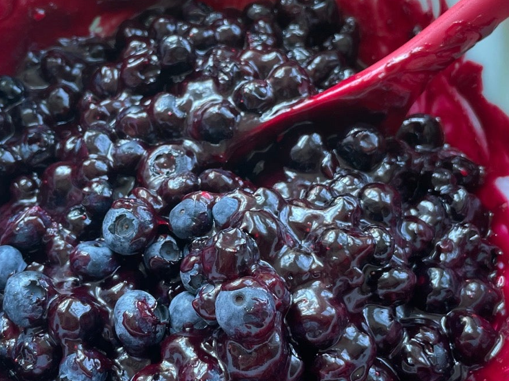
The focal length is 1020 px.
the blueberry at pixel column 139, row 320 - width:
1.5 cm.
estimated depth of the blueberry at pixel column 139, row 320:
25.9 cm.
